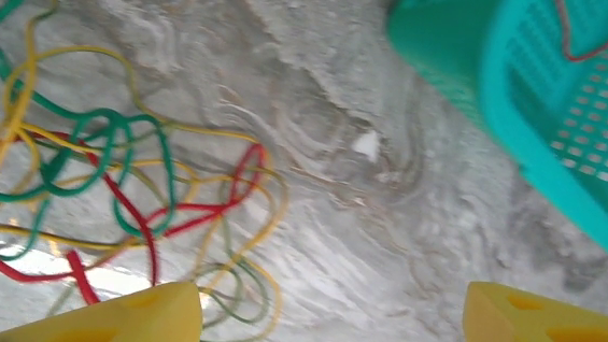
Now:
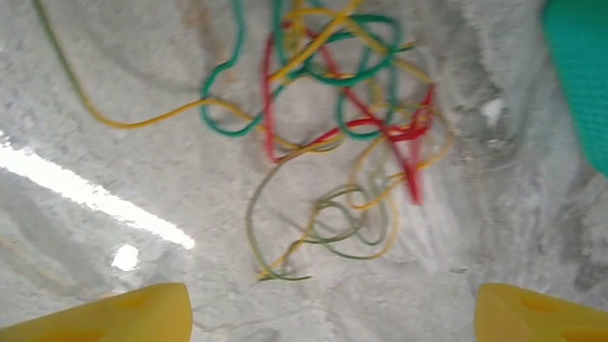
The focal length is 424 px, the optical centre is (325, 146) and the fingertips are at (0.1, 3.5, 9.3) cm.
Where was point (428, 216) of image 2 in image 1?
[330, 270]
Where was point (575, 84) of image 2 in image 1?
[453, 98]
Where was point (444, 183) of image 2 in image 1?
[336, 232]
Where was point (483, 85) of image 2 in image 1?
[343, 123]
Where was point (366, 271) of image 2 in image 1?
out of view
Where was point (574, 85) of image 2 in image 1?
[453, 99]
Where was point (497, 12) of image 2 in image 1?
[328, 46]
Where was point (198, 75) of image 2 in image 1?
out of view
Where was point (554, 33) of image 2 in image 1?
[403, 53]
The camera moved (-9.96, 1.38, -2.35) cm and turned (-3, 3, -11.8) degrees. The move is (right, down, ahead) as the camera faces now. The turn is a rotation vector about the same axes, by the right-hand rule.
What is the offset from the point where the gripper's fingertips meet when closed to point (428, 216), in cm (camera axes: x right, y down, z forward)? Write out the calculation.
Match in image 1: (330, 270)
Lens distortion: small
With the camera's turn undone = (330, 270) rotated by (3, -3, 11.8) degrees = (285, 243)
Parallax in x = 285 - 428 = -143 px
Pixels from centre = 285 - 325 = -40 px
Depth = (focal length * move right - pixels from centre * move ahead) / parallax = (424 * (-9.96) - (-40) * (-2.35)) / (-143) = (-4223.04 - 94) / (-143) = -4317.04 / (-143) = 30.2 cm
Right of the camera = (x - centre x) * depth / focal length = (428 - 325) * 30.2 / 424 = 7.3 cm
Down from the camera = (y - centre y) * depth / focal length = (216 - 146) * 30.2 / 424 = 5.0 cm
From the fingertips = (right, down, depth) - fingertips = (7.3, 5.0, 30.2) - (0.1, 3.5, 9.3) = (7.2, 1.5, 20.9) cm
Is that point where the fingertips would close? no
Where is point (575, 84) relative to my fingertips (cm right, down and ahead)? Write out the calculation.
Match in image 1: (453, 98)
Lens distortion: small
With the camera's turn undone = (453, 98) rotated by (3, -3, 11.8) degrees = (439, 101)
Parallax in x = 439 - 575 = -136 px
Pixels from centre = 439 - 325 = 114 px
Depth = (focal length * move right - pixels from centre * move ahead) / parallax = (424 * (-9.96) - 114 * (-2.35)) / (-136) = (-4223.04 - (-267.9)) / (-136) = -3955.14 / (-136) = 29.1 cm
Right of the camera ≈ 17.4 cm
Down from the camera ≈ -4.3 cm
From the fingertips = (right, down, depth) - fingertips = (17.4, -4.3, 29.1) - (0.1, 3.5, 9.3) = (17.3, -7.8, 19.8) cm
Is that point where the fingertips would close? no
